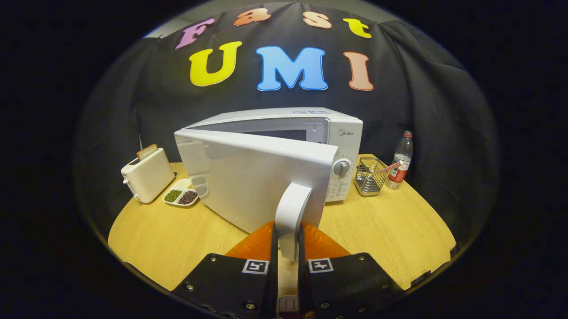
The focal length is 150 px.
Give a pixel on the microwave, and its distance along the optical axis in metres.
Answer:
(310, 133), 0.260 metres

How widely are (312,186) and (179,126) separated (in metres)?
0.818

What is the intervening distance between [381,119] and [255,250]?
88.1 centimetres

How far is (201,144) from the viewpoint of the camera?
0.181 m

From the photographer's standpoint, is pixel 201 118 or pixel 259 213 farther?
pixel 201 118

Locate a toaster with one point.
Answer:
(147,175)

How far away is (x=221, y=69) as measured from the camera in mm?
502

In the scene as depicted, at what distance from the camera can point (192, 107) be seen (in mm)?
571

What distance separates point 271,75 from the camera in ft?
1.814

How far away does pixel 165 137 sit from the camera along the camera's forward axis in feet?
1.979

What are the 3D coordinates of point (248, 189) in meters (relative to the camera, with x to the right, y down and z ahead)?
(-0.049, 0.035, 0.172)

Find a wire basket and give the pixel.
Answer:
[370,177]

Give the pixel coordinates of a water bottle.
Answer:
[400,159]

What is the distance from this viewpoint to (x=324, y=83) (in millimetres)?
584

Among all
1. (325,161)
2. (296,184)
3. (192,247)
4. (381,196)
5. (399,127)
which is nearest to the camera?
(325,161)

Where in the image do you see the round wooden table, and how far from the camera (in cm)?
(390, 230), 23.5 cm

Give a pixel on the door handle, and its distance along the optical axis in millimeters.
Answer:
[290,217], 113 millimeters

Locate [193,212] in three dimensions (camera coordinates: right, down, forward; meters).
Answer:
(-0.270, 0.154, 0.332)

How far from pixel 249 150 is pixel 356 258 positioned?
0.137m

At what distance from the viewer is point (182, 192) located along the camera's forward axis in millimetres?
410

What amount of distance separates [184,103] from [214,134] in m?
0.665

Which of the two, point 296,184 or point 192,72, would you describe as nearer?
point 296,184

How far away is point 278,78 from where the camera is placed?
1.847ft
